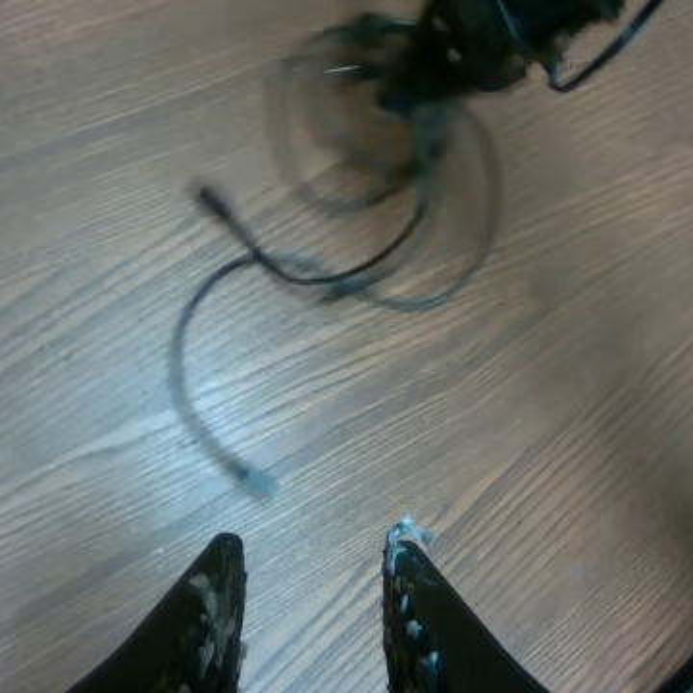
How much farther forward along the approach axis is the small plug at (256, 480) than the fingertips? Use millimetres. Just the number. 279
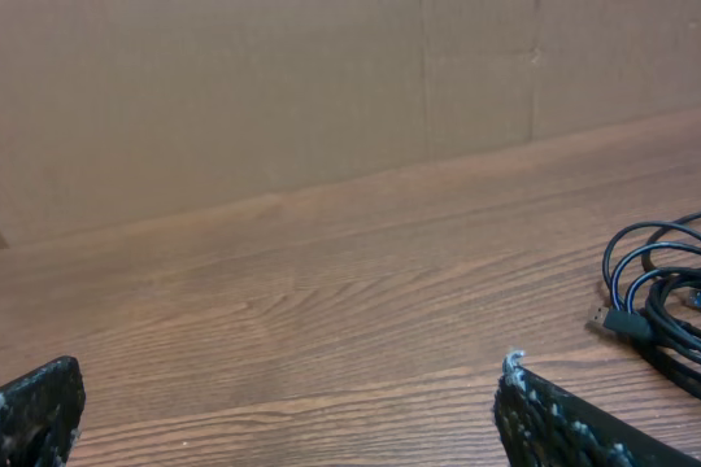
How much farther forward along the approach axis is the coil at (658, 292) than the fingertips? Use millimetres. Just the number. 161
